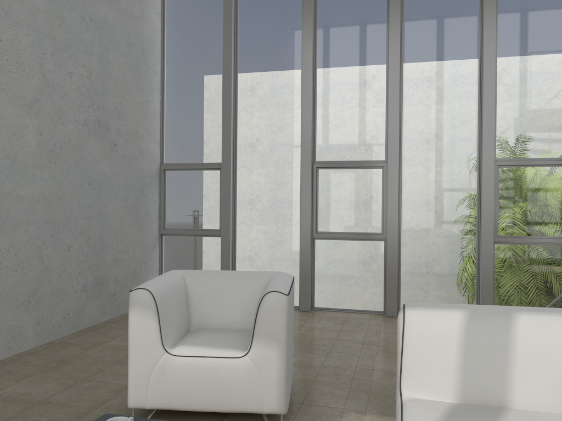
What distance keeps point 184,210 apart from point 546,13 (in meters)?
4.31

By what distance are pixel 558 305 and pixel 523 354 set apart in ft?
11.3

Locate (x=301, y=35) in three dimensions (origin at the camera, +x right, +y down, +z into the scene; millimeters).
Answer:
(221, -1928, 5367)

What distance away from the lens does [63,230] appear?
13.5 feet

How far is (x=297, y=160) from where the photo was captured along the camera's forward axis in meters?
5.38

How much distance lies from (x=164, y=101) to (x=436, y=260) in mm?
3569

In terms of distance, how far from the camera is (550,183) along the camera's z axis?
4.76 m

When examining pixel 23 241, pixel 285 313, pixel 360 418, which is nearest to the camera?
pixel 285 313

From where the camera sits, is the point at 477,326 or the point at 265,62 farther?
the point at 265,62

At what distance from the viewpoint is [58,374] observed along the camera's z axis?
3.21m

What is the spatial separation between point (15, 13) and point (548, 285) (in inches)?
205

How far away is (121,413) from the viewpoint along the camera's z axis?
2614 millimetres

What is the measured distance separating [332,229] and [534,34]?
279 cm

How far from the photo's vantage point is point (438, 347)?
6.31ft

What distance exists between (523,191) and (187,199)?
11.8 ft

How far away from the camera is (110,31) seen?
474 cm

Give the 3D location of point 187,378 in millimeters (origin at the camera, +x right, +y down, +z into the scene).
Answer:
(-468, 840, 2432)

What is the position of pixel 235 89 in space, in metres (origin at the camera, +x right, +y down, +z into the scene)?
(-0.52, -1.38, 5.54)

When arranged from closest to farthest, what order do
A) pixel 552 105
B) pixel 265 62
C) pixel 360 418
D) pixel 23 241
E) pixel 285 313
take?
pixel 285 313, pixel 360 418, pixel 23 241, pixel 552 105, pixel 265 62

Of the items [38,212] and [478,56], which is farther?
[478,56]

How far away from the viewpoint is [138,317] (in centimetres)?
245

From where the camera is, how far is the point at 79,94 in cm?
431

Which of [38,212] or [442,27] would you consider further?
[442,27]
